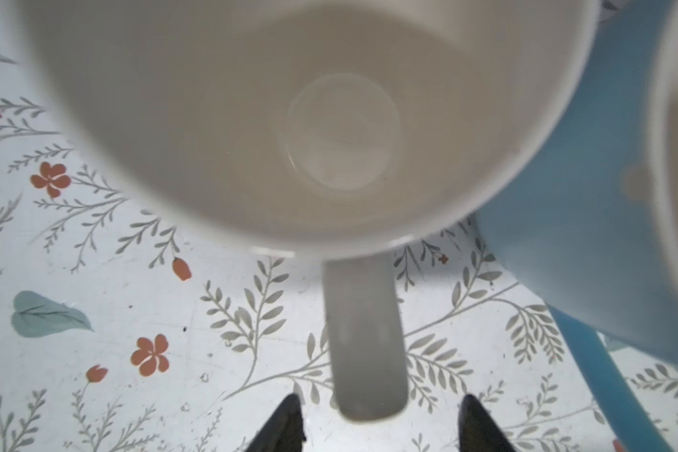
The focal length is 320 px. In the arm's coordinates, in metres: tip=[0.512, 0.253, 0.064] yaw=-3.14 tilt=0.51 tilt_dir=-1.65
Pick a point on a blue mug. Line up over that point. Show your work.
Blue mug: at (607, 176)
Going straight down, the gripper lands at: (373, 353)
Gap right in the picture ≈ 0.034 m
Gap up in the picture ≈ 0.056 m
Picture right, in the arm's axes = (cos(yaw), sin(yaw)) = (cos(-3.14), sin(-3.14)) = (-1.000, -0.002)
Picture up, in the arm's axes = (-sin(yaw), cos(yaw)) = (0.002, -1.000)
Move = gap right × picture right + gap up × picture up = 0.034 × (-1.000, -0.002) + 0.056 × (0.002, -1.000) = (-0.034, -0.056) m
New position = tip + move = (0.512, 0.253) + (-0.034, -0.056) = (0.478, 0.197) m
Distance to move = √((-0.034)² + (-0.056)²) = 0.066 m
Lined up before the move (within 0.02 m)? 0.066 ≥ 0.02, so no
